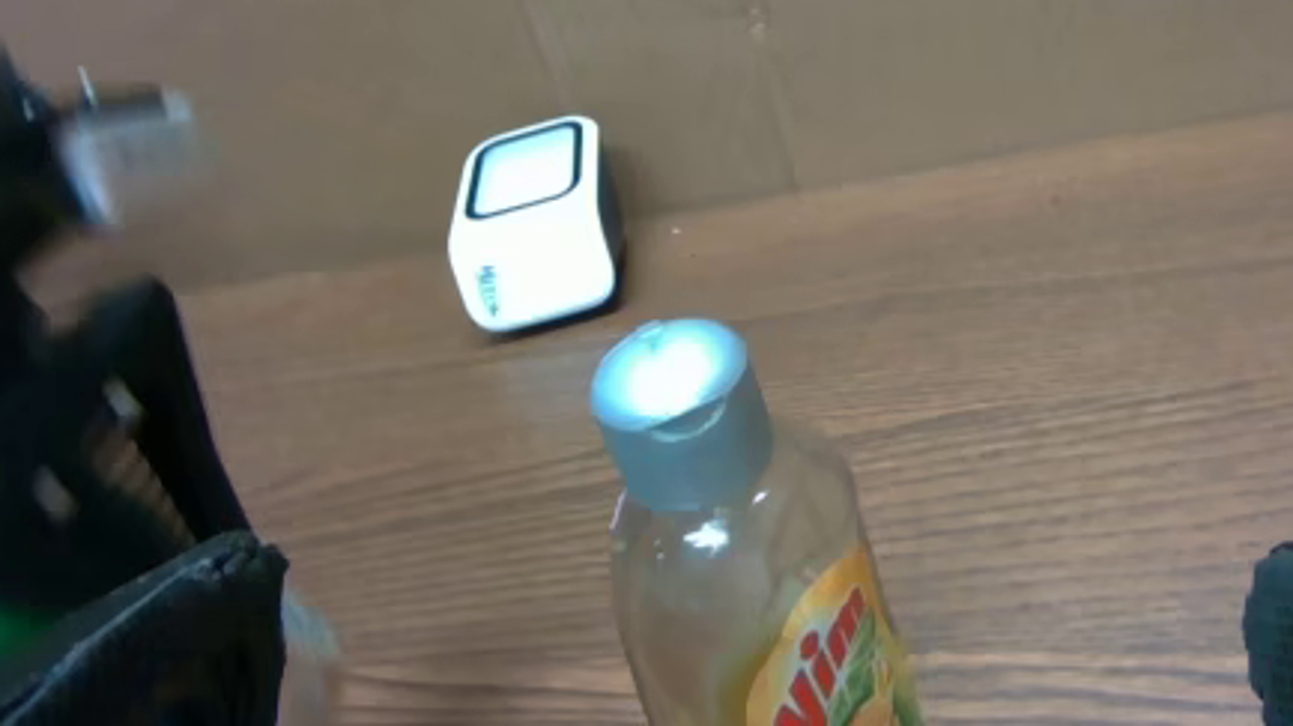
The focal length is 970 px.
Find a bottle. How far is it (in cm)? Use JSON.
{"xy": [771, 670], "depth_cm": 18.9}
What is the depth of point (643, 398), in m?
0.176
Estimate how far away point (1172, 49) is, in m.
0.562
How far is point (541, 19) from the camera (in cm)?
63.5
